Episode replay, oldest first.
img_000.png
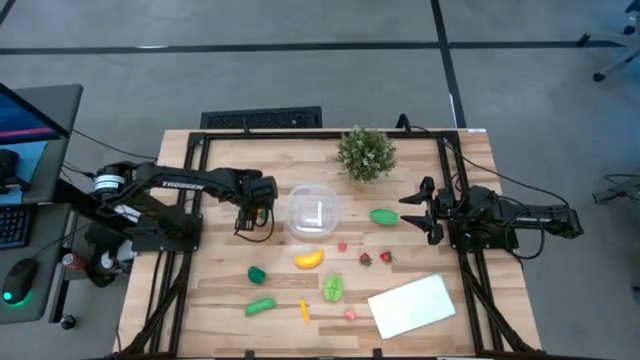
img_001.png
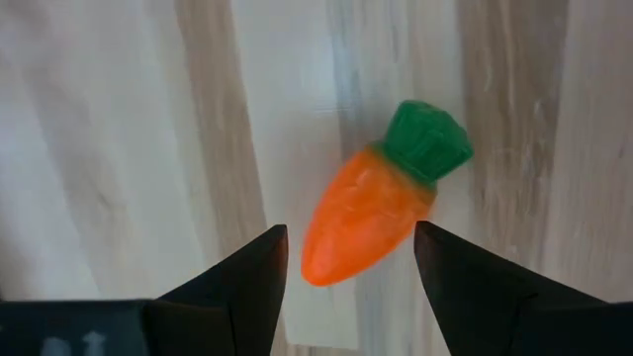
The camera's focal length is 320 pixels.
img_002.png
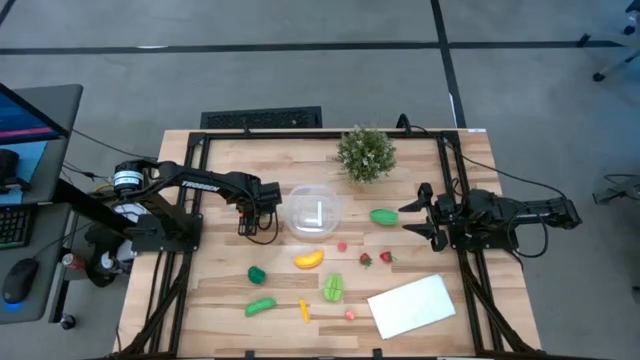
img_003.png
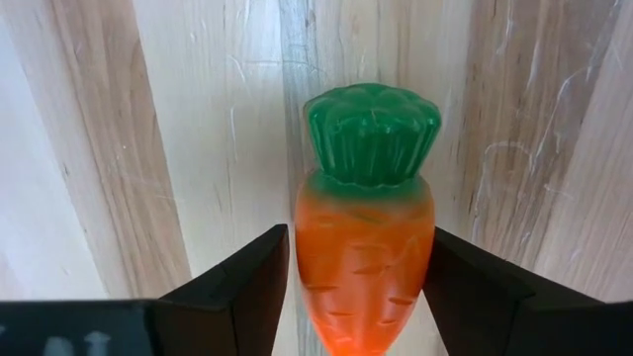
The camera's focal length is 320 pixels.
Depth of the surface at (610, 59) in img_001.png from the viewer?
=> It's about 4.6 inches away.
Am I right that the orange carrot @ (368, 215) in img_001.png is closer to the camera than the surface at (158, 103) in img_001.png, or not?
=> Yes
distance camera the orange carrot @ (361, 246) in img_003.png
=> Close to 3.1 inches.
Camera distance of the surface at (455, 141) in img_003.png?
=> 3.9 inches from the camera.
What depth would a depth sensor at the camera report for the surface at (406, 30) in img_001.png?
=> Looks like 5.1 inches.
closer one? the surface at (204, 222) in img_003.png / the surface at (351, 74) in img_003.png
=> It looks like the surface at (351, 74) in img_003.png is nearer.
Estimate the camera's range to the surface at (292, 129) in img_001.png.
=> 6.0 inches or so.
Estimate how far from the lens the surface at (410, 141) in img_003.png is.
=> About 3.1 inches from the camera.
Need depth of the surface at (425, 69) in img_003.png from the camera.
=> It's 3.6 inches away.
